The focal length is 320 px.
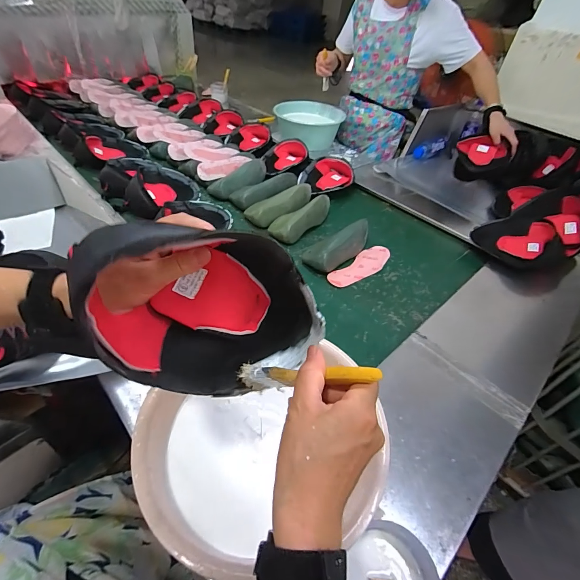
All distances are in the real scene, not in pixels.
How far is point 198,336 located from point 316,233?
0.773 m

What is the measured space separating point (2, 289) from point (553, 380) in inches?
47.25

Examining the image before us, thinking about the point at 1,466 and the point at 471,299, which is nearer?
the point at 1,466

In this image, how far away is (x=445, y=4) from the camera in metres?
1.202

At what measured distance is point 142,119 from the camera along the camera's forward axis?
1.334 meters

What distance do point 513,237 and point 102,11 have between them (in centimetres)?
216.0

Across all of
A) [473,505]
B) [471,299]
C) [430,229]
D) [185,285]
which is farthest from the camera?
[430,229]

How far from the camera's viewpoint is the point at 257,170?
3.880 feet

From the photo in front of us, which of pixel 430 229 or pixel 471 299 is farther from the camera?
pixel 430 229

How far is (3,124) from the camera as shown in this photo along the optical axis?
1059 mm

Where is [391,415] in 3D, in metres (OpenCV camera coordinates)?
(0.178, 0.219, 0.568)

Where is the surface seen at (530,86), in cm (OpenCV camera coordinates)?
(99.2, -83.9, 133.5)

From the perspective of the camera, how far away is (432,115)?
1565mm

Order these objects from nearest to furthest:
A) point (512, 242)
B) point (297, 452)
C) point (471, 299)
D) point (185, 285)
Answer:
point (297, 452)
point (185, 285)
point (471, 299)
point (512, 242)

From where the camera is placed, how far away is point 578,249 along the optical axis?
0.940 metres

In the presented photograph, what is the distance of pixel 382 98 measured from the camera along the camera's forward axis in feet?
4.712

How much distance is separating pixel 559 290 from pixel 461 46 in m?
0.964

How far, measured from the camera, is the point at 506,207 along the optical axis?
1.253 m

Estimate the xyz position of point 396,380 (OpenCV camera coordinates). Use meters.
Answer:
(0.205, 0.174, 0.622)

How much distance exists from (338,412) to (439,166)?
1526mm

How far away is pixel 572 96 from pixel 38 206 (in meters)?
1.895

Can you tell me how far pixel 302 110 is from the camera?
156.1 cm

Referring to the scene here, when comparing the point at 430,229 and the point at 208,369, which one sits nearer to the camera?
the point at 208,369
